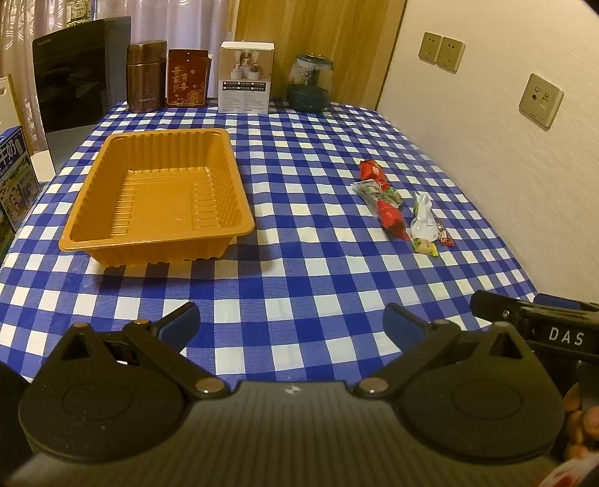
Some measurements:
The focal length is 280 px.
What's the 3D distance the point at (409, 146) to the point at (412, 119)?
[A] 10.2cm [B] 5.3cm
[A] 10.2cm
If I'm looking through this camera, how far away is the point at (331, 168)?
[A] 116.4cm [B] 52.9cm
[B] 52.9cm
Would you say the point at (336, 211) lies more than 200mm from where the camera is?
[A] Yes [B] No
[A] Yes
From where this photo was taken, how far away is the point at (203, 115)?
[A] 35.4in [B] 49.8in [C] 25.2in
[C] 25.2in
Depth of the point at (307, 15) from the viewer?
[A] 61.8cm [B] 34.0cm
[A] 61.8cm
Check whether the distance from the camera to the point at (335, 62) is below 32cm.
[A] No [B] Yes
[A] No
